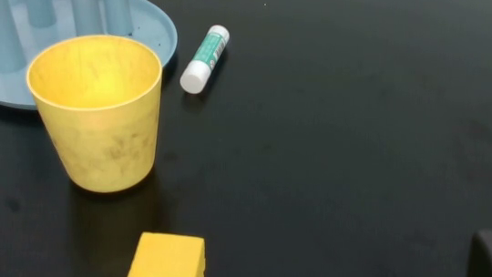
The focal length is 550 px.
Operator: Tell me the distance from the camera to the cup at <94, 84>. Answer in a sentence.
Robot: That's 38.5 centimetres.
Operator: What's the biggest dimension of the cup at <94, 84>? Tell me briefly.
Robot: Roughly 10.6 centimetres at its longest.
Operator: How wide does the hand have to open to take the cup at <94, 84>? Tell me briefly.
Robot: Best guess: 7.3 centimetres.
